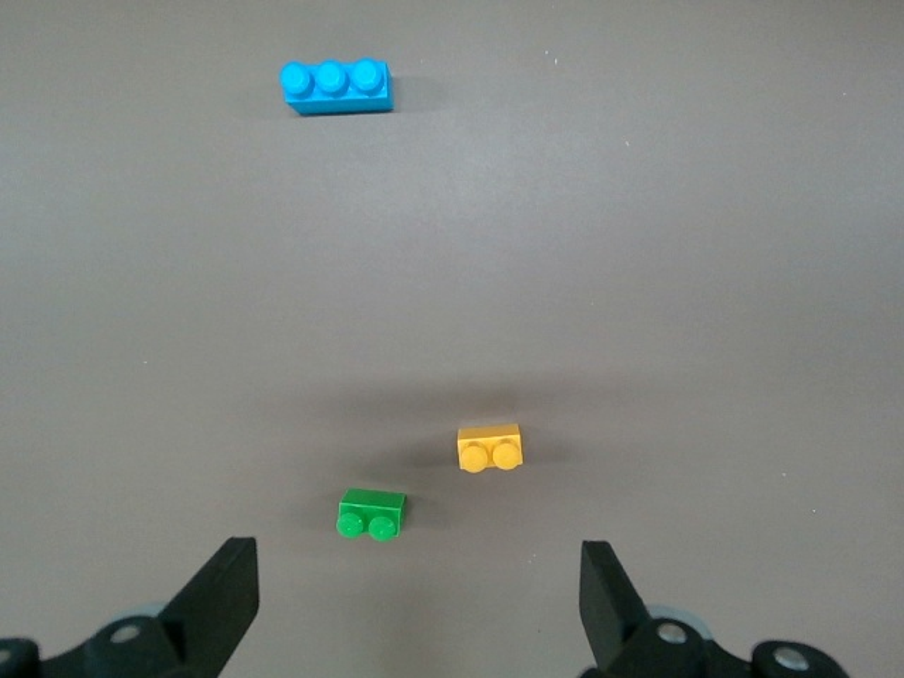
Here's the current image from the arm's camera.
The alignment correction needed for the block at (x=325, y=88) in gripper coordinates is 10 centimeters to the left and 26 centimeters up.
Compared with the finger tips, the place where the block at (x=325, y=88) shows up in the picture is higher.
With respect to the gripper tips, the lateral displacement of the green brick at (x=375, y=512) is 7 centimeters to the left.
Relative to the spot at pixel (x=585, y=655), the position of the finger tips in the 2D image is higher.
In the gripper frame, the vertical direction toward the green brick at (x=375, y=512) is down.
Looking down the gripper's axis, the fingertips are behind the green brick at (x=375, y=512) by 36 centimeters.
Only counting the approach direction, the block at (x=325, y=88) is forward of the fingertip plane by 33 centimeters.
